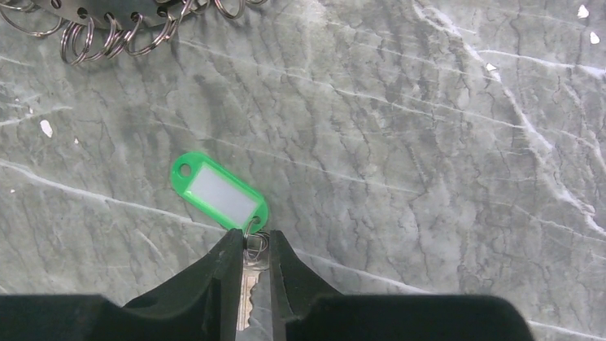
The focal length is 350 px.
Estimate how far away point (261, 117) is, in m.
0.152
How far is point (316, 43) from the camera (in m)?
0.144
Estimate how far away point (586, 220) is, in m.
0.147
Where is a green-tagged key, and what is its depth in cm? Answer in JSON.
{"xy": [204, 183], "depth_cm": 15.9}
